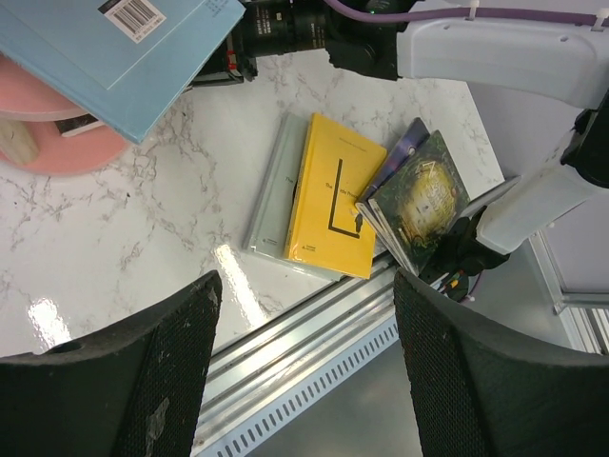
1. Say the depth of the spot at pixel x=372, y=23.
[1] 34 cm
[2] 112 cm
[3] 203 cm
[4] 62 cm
1
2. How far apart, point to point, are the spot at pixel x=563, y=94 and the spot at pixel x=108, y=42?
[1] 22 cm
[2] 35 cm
2
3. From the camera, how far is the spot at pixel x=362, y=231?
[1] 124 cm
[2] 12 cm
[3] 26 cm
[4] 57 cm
4
